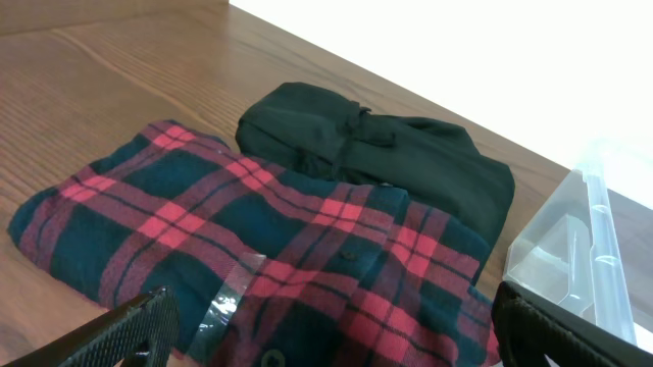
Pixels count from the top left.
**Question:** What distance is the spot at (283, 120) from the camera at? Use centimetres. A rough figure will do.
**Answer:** 32 cm

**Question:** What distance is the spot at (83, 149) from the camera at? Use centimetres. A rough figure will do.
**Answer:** 30 cm

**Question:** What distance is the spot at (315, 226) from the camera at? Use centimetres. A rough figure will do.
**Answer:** 23 cm

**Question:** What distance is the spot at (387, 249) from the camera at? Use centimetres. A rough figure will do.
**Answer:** 22 cm

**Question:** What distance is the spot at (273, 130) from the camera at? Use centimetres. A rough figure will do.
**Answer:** 30 cm

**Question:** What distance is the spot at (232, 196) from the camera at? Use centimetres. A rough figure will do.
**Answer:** 23 cm

